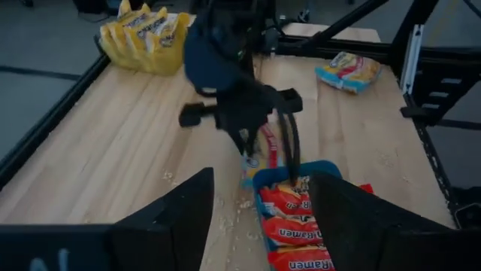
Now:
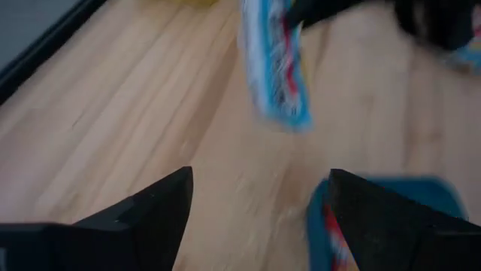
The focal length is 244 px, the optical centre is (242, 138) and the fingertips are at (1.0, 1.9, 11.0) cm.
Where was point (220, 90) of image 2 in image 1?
[188, 132]
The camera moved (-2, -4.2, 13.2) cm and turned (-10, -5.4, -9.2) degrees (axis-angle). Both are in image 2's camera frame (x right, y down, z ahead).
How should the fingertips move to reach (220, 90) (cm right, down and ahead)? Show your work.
Same point in image 1: (188, 132)
Lens distortion: small
Corrected for the turn = (188, 132) rotated by (10, 5.4, 9.2) degrees = (216, 83)
Shift in y = 83 − 90 = -7 px, too small to triangulate
Depth by eye ≈ 34.7 cm
Right of the camera = (x − centre x) × depth / focal length = (220 − 242) × 34.7 / 244 = -3.1 cm
Down from the camera = (y − centre y) × depth / focal length = (90 − 138) × 34.7 / 244 = -6.8 cm
Offset = (right, down, depth) − fingertips = (-3.1, -6.8, 34.7) − (1.0, 1.9, 11.0) = (-4.1, -8.7, 23.7) cm
Between the fingers? no
